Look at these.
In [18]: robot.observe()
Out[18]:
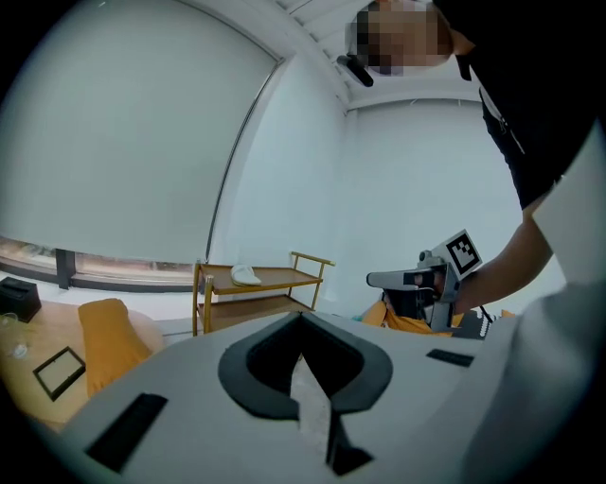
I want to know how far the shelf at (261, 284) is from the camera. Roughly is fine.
around 60cm

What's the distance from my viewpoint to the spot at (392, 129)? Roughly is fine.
around 117cm

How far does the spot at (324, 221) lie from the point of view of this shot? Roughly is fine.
around 138cm

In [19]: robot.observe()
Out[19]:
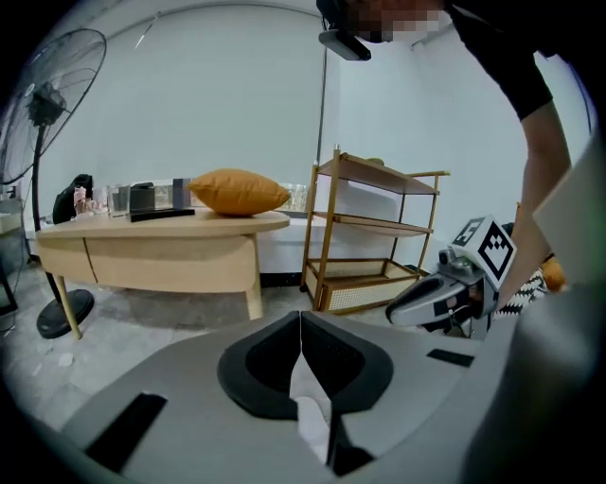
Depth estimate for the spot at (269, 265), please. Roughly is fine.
around 78cm

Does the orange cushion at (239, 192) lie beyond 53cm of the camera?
no

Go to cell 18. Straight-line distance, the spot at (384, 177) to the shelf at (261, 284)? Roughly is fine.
around 142cm

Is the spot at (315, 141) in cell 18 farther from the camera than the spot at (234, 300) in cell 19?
yes

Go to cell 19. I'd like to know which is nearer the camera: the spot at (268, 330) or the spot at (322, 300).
the spot at (268, 330)

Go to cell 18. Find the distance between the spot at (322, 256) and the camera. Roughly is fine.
around 142cm

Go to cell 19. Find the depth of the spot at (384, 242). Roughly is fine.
around 97cm

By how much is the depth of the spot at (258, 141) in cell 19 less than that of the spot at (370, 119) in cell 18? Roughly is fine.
58cm

